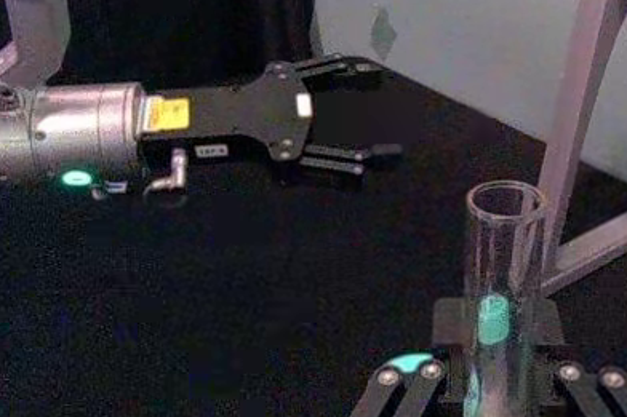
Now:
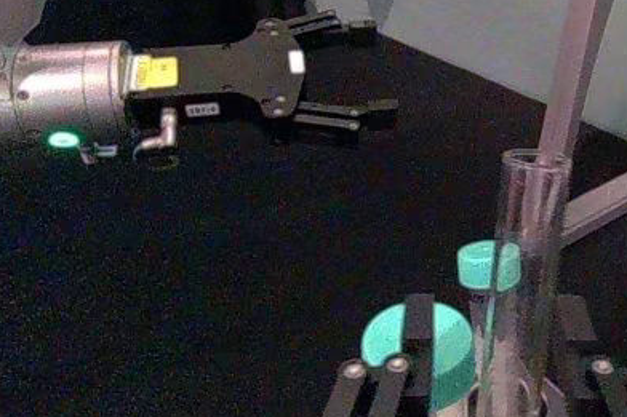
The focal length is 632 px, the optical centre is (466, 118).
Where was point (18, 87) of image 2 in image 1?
[36, 127]
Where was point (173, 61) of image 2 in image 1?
[184, 103]
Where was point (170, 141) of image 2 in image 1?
[180, 182]
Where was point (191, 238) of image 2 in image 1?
[195, 273]
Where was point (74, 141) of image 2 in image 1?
[87, 179]
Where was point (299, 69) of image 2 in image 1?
[306, 112]
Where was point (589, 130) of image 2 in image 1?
[587, 170]
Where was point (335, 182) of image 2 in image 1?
[337, 218]
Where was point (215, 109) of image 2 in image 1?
[224, 151]
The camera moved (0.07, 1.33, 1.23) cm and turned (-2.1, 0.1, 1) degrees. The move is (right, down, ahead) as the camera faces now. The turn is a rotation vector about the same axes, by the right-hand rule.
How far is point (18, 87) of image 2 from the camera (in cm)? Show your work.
Same point in image 1: (36, 127)
Lens distortion: too large to triangulate
Depth ~ 32.2 cm
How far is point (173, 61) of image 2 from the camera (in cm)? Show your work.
Same point in image 1: (184, 103)
Lens distortion: small
Corrected for the turn = (184, 103) rotated by (2.1, -0.1, -1) degrees = (182, 85)
Disparity in y = 85 - 61 = 24 px
Pixels from centre = 85 - 118 = -33 px
Depth = (focal length * move down - pixels from centre * move ahead) / disparity = (632 * 1.33 - (-33) * 1.23) / 24 = (840.56 - (-40.59)) / 24 = 881.15 / 24 = 36.7 cm
